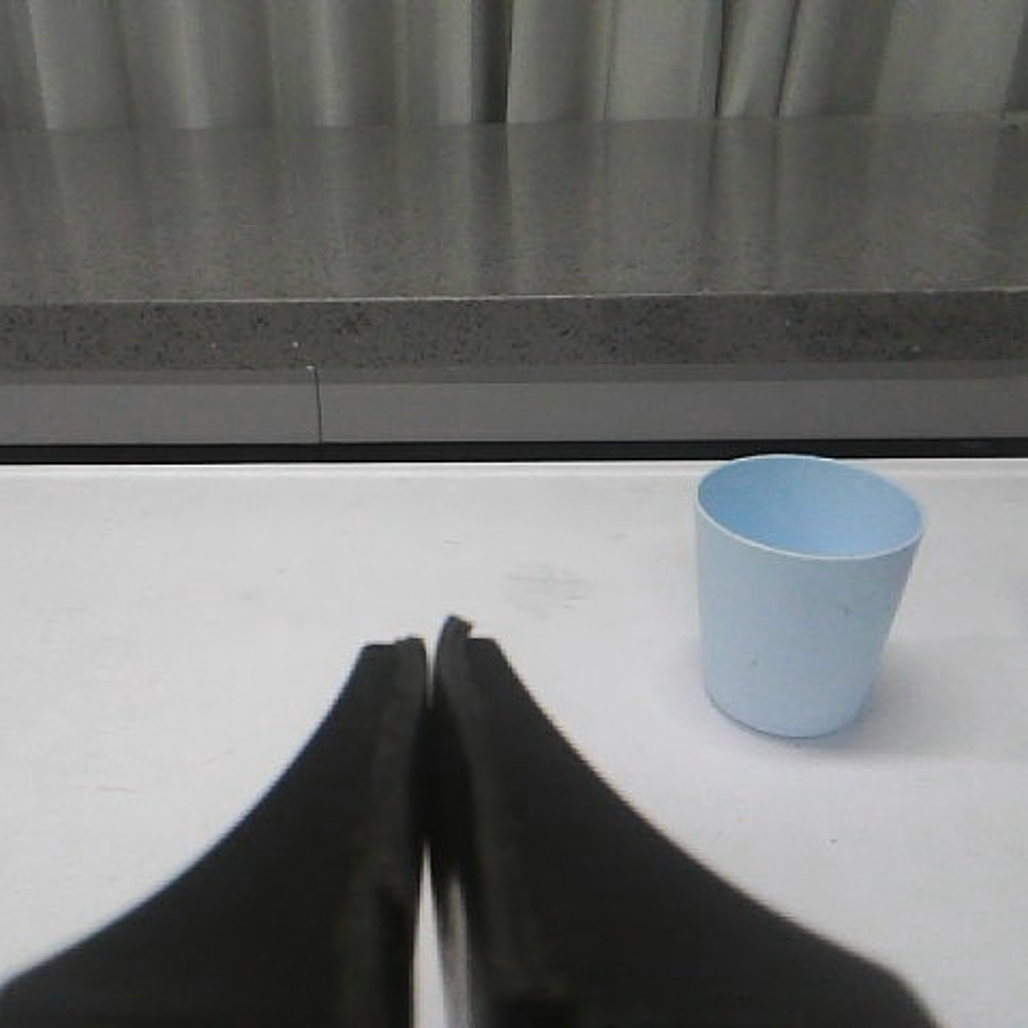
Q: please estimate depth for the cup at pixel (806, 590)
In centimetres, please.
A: Roughly 34.4cm.
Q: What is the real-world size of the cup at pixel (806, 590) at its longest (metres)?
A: Roughly 0.104m.
